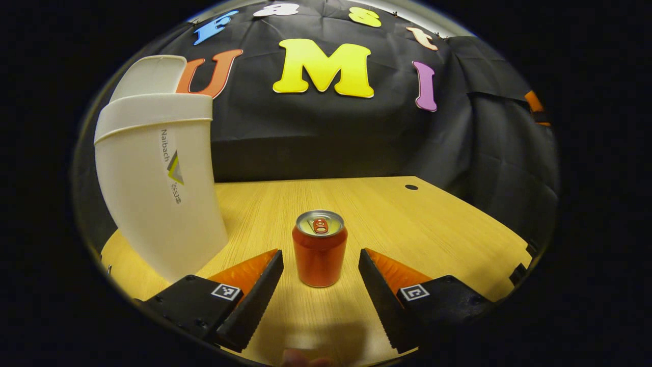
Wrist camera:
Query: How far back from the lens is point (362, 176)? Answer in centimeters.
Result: 62.4
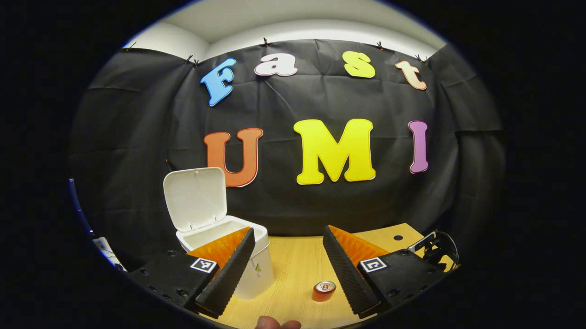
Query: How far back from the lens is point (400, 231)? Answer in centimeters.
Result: 54.4
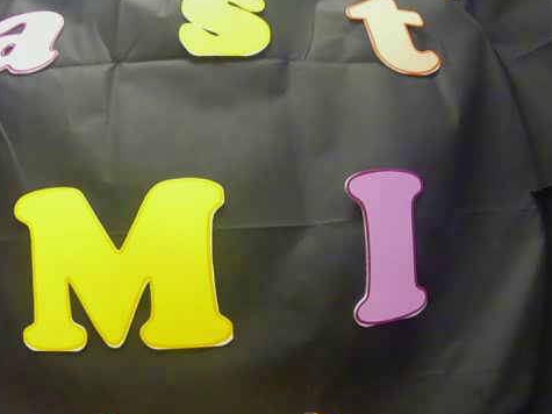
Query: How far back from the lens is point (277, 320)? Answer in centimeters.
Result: 58.8
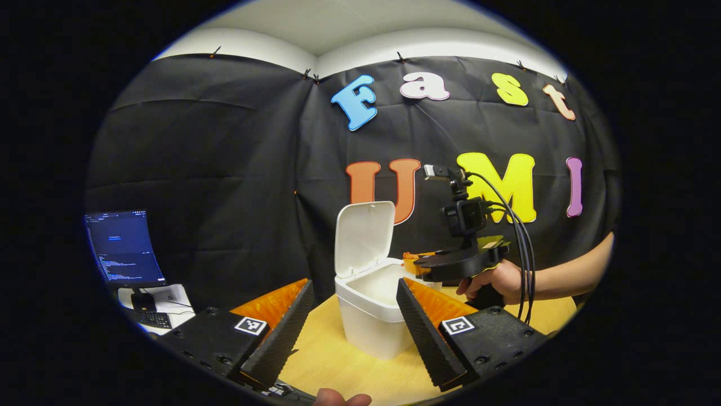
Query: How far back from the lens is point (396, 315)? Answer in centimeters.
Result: 25.1
